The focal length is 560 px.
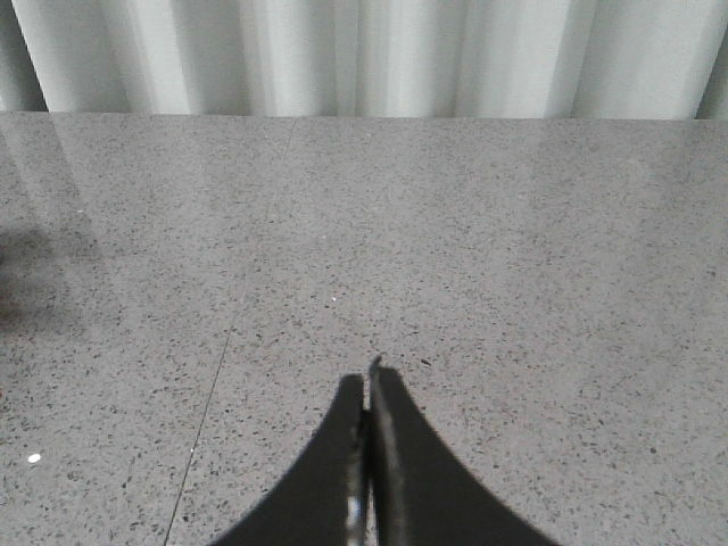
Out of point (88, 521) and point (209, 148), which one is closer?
point (88, 521)

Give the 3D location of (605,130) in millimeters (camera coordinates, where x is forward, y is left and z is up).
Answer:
(594, -258, 136)

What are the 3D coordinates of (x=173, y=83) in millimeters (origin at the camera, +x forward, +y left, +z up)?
(607, 201, 190)

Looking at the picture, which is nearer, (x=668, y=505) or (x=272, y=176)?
(x=668, y=505)

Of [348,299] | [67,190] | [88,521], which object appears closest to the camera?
[88,521]

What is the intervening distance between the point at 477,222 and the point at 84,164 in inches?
14.42

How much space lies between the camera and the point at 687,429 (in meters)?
0.301

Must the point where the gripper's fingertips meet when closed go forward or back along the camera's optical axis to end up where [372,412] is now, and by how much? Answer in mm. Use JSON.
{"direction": "back", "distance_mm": 22}

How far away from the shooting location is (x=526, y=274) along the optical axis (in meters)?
0.403

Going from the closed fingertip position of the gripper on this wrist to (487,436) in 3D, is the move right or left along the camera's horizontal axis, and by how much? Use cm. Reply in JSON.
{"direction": "right", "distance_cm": 6.4}

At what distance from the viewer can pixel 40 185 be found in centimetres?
50.0

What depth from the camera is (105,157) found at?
1.780 ft

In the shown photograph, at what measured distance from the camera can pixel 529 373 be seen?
13.01 inches

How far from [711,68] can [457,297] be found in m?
0.446

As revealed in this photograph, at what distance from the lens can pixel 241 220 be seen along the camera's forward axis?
458 mm

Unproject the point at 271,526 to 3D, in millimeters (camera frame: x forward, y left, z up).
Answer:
(65, 10, -31)

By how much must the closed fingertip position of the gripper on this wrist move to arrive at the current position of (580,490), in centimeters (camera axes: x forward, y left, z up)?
(15.7, -10.4, -8.0)

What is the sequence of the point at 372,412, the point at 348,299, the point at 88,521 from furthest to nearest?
the point at 348,299 > the point at 88,521 > the point at 372,412

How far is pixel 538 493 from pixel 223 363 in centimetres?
18.6

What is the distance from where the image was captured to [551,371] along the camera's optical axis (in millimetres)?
332

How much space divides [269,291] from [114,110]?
0.401m

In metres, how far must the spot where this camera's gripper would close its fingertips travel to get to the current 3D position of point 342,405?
0.022

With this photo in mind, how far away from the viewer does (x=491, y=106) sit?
63.6 centimetres

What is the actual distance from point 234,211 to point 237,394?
19.4 centimetres

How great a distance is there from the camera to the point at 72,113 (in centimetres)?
62.1

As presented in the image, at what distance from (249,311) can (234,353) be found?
37mm

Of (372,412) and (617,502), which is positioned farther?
(617,502)
